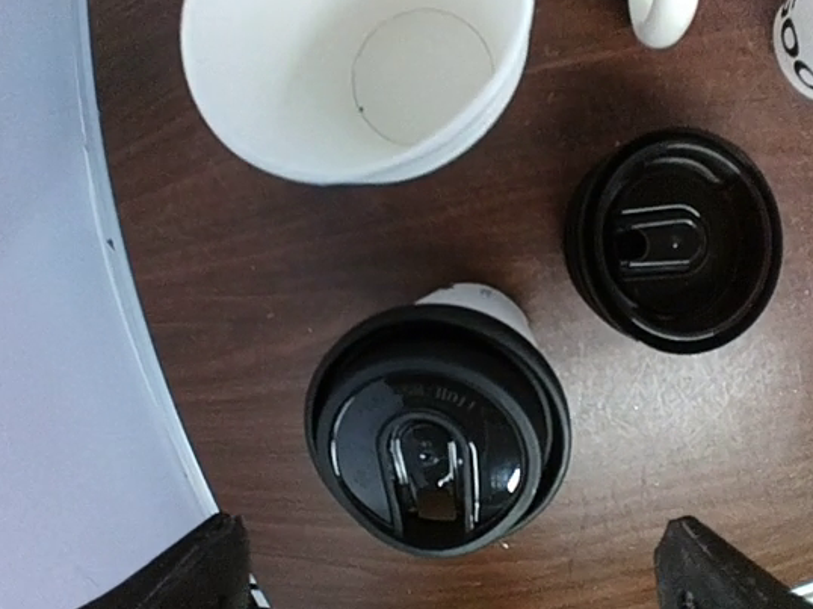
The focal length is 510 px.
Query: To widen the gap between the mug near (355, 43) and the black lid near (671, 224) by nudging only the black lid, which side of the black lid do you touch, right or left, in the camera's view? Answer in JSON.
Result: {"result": "left"}
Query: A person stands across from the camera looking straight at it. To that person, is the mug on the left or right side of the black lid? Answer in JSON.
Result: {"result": "right"}
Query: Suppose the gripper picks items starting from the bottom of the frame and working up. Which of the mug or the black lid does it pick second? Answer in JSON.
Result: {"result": "the mug"}
